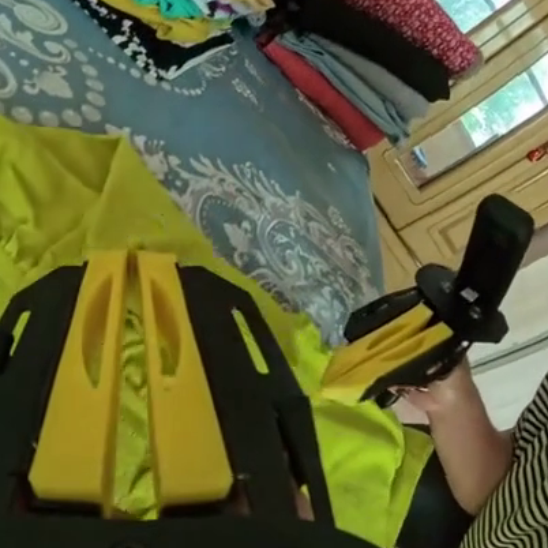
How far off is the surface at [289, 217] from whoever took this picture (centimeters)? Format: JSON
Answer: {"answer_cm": 63.3}
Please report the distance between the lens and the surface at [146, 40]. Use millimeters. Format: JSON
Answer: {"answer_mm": 493}
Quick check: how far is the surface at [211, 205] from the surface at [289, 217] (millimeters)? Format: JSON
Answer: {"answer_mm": 186}
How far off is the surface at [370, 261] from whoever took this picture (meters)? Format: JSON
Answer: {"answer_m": 0.836}
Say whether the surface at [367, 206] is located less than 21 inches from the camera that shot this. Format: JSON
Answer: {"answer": false}
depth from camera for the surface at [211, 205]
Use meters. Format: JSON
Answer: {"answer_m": 0.478}
